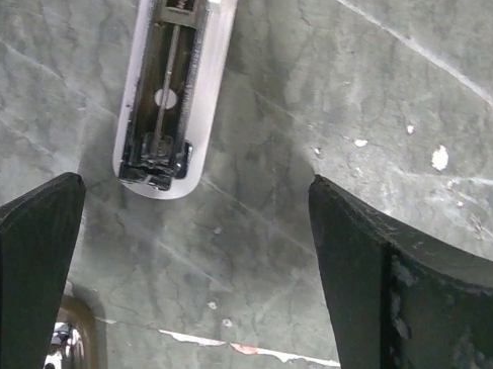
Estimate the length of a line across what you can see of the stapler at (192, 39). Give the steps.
Actual size ≈ 3.2 cm
Endpoints: (134, 29), (228, 46)
Size in pixels = √((228 - 134)² + (46 - 29)²) = 96 px
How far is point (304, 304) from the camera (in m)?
0.160
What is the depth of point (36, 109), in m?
0.150
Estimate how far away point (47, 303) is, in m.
0.115
